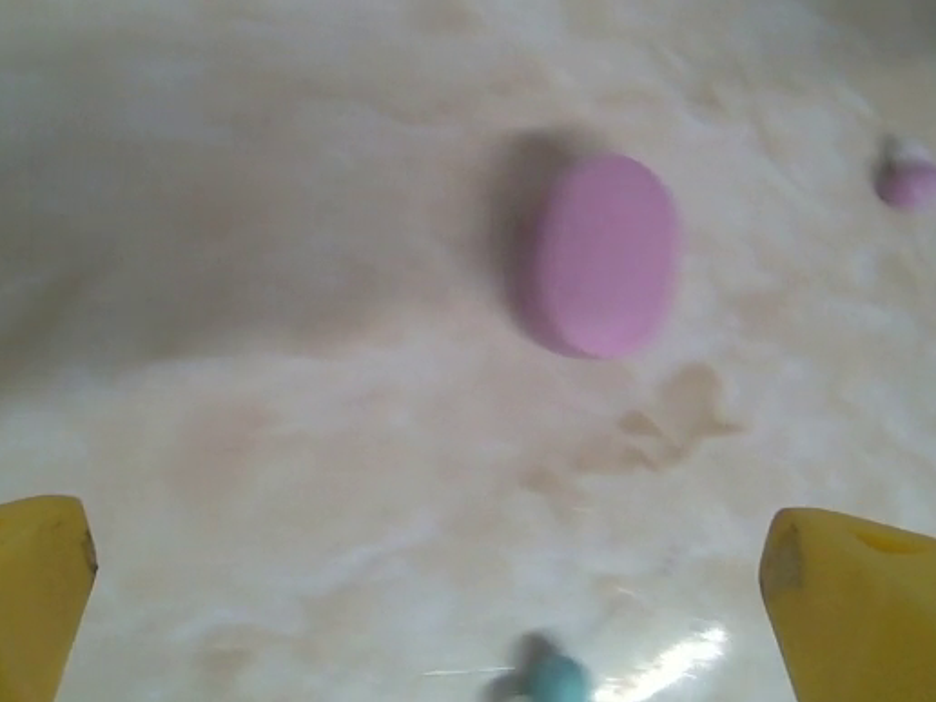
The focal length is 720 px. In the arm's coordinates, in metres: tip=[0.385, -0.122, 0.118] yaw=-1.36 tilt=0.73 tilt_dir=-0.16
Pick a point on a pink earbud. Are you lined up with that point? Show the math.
Pink earbud: pixel (909, 178)
Going straight down, the gripper lands at: (309, 486)
Gap right in the image: about 0.209 m
Gap up in the image: about 0.105 m
Image right, in the arm's axes = (cos(yaw), sin(yaw)) = (cos(-1.36), sin(-1.36)) = (0.209, -0.978)
Image up, in the arm's axes = (-sin(yaw), cos(yaw)) = (0.978, 0.209)
Move = gap right * image right + gap up * image up = 0.209 * (0.209, -0.978) + 0.105 * (0.978, 0.209) = (0.146, -0.182) m
Goal = tip + move = (0.385, -0.122) + (0.146, -0.182) = (0.531, -0.304) m
Distance to move = sqrt(0.146^2 + (-0.182)^2) = 0.233 m
Lined up (within 0.02 m)? 0.233 >= 0.02, so no
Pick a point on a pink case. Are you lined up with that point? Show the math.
Pink case: pixel (599, 254)
Going straight down, the gripper lands at: (309, 486)
Gap right in the image: about 0.075 m
Gap up in the image: about 0.064 m
Image right, in the arm's axes = (cos(yaw), sin(yaw)) = (cos(-1.36), sin(-1.36)) = (0.209, -0.978)
Image up, in the arm's axes = (-sin(yaw), cos(yaw)) = (0.978, 0.209)
Move = gap right * image right + gap up * image up = 0.075 * (0.209, -0.978) + 0.064 * (0.978, 0.209) = (0.078, -0.060) m
Goal = tip + move = (0.385, -0.122) + (0.078, -0.060) = (0.463, -0.182) m
Distance to move = sqrt(0.078^2 + (-0.060)^2) = 0.098 m
Lined up (within 0.02 m)? 0.098 >= 0.02, so no
